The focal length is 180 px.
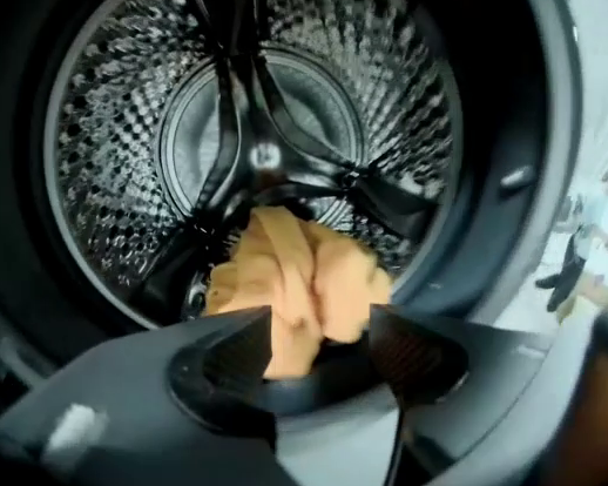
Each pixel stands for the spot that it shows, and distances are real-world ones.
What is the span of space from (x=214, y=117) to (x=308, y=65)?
0.836 feet

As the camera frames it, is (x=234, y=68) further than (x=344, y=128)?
No

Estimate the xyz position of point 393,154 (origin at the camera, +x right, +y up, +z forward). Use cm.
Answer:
(18.1, 18.0, 30.3)

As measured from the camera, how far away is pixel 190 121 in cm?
32.8

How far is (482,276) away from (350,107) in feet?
1.469

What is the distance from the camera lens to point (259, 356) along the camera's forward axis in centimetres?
8.4

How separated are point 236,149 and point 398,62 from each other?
0.367 metres

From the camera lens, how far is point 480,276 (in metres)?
0.104

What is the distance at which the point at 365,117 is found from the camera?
0.339 metres

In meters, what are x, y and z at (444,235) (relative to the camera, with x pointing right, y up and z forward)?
(0.137, 0.004, 0.143)

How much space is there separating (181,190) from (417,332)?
0.523 metres

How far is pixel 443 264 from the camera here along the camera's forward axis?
143mm

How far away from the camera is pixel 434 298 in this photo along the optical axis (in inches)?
5.72

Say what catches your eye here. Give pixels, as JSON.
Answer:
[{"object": "orange cloth", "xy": [297, 283]}]

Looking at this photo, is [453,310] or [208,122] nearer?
[453,310]

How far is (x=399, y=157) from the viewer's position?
0.288m

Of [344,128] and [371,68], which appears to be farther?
[344,128]

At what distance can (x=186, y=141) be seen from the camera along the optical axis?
1.142 ft
